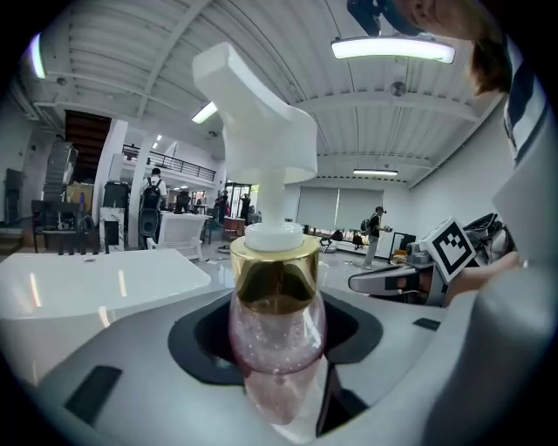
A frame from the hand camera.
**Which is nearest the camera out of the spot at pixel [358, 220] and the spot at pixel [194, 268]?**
spot at pixel [194, 268]

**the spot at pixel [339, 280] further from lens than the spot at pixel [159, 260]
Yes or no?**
yes

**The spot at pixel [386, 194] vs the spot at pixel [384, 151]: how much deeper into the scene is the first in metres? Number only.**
1.6

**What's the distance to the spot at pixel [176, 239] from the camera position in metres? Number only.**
1.1

